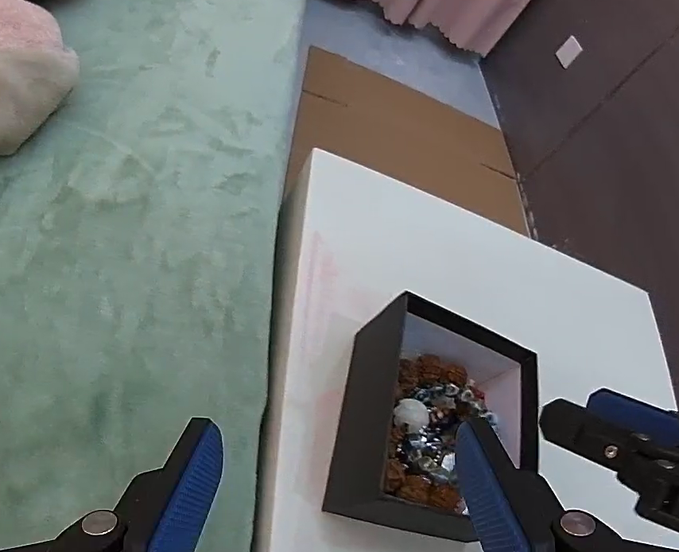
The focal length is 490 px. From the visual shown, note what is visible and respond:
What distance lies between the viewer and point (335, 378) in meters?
0.28

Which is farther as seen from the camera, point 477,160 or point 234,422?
point 477,160

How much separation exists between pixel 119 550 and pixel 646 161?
3.830 ft

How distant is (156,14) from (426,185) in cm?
85.9

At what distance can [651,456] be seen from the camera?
0.14 meters

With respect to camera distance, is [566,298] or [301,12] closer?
[566,298]

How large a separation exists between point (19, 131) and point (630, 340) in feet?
1.85

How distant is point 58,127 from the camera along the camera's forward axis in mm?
285

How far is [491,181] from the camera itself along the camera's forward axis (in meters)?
1.31

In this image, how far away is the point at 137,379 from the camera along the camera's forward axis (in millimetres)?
233

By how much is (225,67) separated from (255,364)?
10.72 inches

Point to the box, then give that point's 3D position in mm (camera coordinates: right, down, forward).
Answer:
[354,423], at (8, 78, 251)

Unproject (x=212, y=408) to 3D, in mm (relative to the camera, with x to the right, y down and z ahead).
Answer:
(-67, 69, 245)

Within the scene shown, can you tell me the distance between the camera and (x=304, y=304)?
302 millimetres

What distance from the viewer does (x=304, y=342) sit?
0.949 feet

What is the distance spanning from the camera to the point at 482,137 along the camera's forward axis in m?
1.43

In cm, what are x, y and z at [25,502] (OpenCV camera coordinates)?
(-14.7, 10.4, 17.6)
